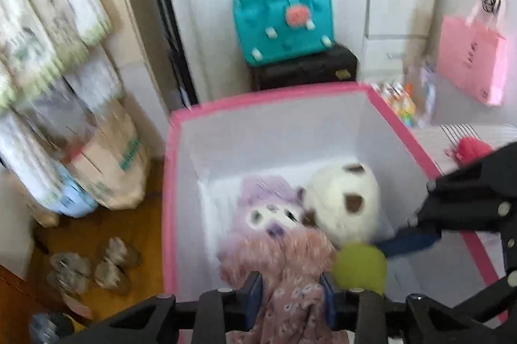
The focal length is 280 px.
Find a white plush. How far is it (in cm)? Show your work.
Pixel: (343, 194)
Opposite edges: (305, 210), (379, 199)
Apparent size = sqrt((379 - 305)^2 + (210 - 199)^2) = 75 px
Real size: about 7.0 cm
Distance from the camera = focal length * real size / apparent size = 280 * 7.0 / 75 = 26.1 cm
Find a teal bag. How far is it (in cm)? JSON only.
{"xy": [287, 23], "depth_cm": 67.6}
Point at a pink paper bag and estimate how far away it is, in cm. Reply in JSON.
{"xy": [473, 51], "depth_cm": 69.8}
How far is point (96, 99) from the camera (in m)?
0.82
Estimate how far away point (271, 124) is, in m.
0.28
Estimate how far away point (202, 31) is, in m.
0.77
